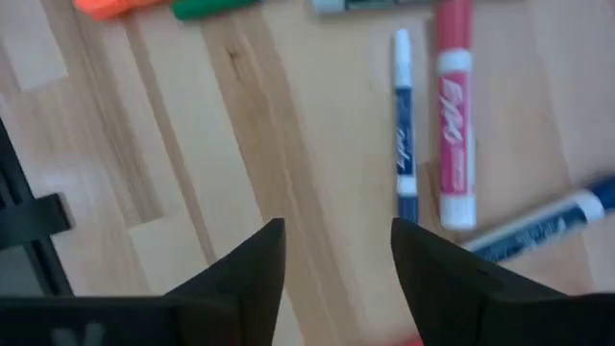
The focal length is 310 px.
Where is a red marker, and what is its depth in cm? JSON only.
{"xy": [454, 144], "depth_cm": 16.4}
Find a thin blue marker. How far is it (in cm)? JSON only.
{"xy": [404, 135], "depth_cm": 16.9}
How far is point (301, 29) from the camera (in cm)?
17.5
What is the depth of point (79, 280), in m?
0.205
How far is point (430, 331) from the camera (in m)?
0.079
